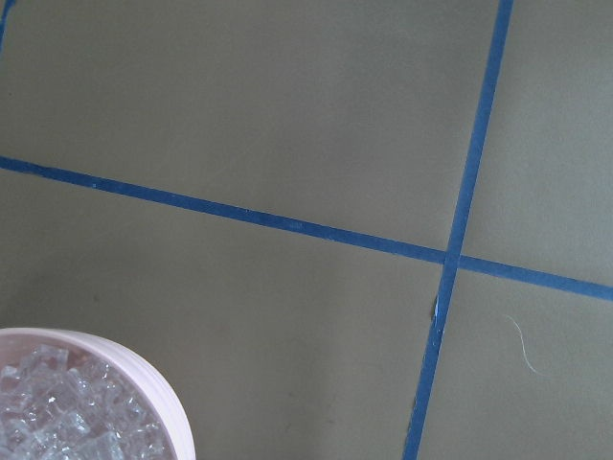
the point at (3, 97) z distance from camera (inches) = 15
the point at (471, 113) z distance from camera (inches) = 13
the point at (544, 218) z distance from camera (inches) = 13
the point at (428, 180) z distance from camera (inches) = 13
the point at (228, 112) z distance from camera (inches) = 14
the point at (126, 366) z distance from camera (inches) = 10
